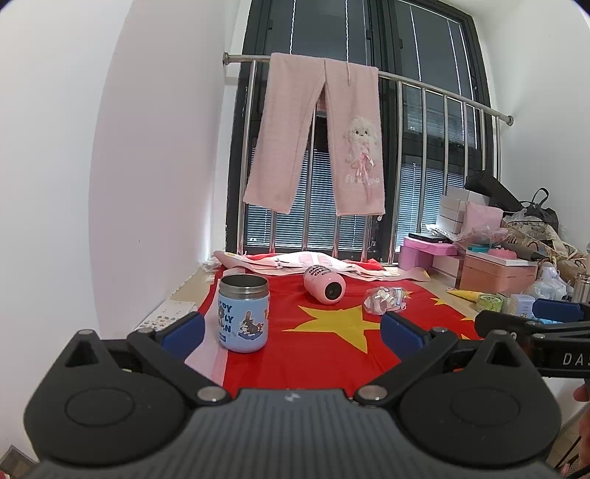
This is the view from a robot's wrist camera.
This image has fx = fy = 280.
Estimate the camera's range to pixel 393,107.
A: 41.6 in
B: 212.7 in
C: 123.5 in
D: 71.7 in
A
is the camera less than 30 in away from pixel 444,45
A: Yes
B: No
B
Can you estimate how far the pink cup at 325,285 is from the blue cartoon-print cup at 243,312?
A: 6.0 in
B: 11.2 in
B
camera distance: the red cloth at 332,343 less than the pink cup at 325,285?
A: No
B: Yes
B
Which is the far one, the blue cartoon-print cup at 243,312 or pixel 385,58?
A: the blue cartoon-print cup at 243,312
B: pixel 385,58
B
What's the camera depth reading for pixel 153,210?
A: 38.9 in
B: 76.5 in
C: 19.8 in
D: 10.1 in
C
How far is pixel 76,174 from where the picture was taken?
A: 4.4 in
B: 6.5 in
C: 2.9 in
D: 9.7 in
D
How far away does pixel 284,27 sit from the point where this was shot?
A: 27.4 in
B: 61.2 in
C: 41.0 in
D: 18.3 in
C
